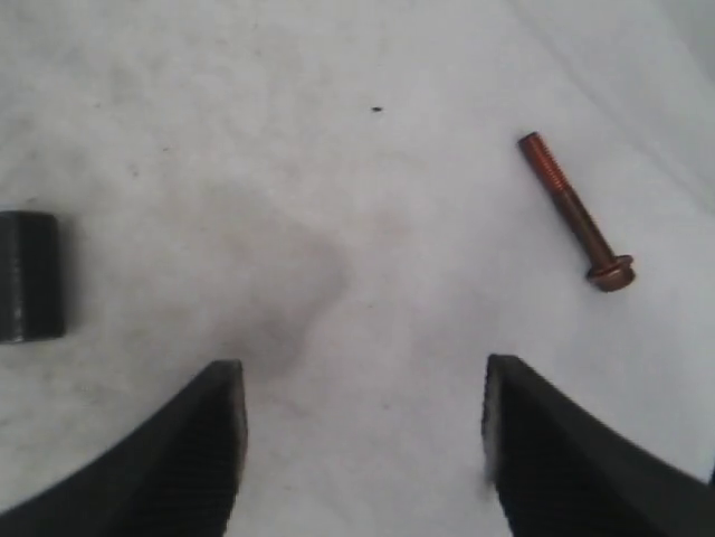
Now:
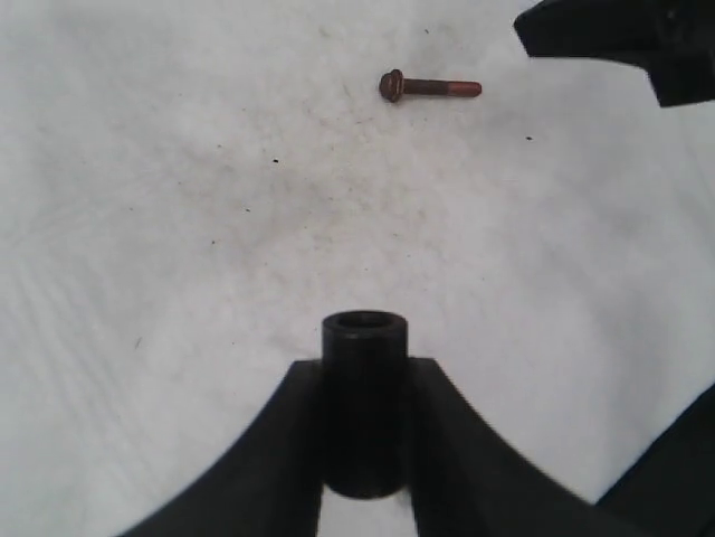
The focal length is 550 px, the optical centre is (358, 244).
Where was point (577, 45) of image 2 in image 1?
moved
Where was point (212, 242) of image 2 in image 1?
out of view
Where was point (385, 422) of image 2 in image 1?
moved
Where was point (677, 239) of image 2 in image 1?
[634, 174]
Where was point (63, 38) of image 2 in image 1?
out of view
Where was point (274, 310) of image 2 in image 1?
out of view
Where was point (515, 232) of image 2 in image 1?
[398, 287]
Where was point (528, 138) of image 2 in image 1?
[367, 102]
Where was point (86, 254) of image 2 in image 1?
out of view
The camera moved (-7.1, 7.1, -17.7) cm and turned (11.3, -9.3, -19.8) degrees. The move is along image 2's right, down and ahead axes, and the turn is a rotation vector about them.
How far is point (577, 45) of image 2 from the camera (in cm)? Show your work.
In image 1: it moved, so can't triangulate
Estimated depth ≈ 23.0 cm
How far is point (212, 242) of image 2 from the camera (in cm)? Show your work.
In image 1: out of view, so can't triangulate
Estimated depth ≈ 29.9 cm
